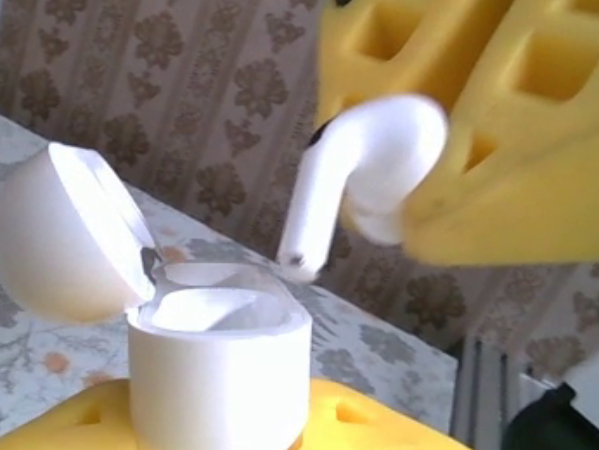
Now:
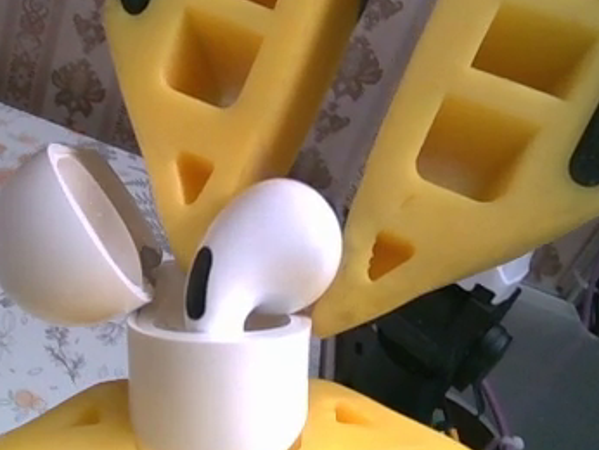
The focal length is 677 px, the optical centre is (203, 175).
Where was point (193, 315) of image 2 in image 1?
moved
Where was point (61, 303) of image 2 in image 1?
on the gripper
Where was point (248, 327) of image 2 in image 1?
moved
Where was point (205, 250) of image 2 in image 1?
moved
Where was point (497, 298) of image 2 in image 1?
out of view
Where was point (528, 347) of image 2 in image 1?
out of view
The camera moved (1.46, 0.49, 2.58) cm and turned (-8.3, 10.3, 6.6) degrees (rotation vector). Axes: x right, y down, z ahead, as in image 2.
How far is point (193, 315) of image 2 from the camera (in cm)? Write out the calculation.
Match in image 1: it moved, so can't triangulate
Depth by eye ≈ 7.3 cm
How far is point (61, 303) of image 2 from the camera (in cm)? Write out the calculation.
Match in image 1: it moves with the camera, so can't triangulate
Depth by eye ≈ 7.2 cm
